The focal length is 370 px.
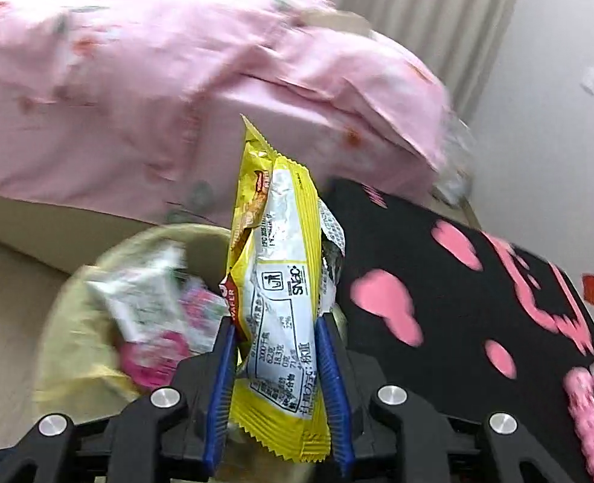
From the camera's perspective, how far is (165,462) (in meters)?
0.06

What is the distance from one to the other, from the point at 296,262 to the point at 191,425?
6.3 cm

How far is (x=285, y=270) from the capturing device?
0.12 metres

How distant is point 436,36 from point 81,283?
7.642 ft

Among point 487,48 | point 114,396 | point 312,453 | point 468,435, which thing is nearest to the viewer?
point 468,435

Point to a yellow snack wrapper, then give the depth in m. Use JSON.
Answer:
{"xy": [281, 313], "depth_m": 0.113}

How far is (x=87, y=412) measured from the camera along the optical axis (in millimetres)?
217

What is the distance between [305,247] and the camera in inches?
4.92

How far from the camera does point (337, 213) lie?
453 millimetres

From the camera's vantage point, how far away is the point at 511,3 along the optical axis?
1.66 meters

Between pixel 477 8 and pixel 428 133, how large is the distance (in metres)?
2.02

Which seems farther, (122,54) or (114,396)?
(122,54)

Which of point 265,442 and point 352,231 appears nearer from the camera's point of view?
point 265,442

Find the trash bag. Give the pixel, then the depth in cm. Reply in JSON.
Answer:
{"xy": [79, 337], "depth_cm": 23.5}

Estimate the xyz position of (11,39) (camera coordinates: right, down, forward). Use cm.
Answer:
(-48.2, -34.9, 42.0)

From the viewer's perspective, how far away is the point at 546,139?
1.29m

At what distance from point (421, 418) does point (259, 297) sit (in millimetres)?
62

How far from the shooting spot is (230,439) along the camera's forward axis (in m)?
0.23

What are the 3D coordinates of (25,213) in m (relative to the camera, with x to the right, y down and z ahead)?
(-0.644, -0.067, 0.708)
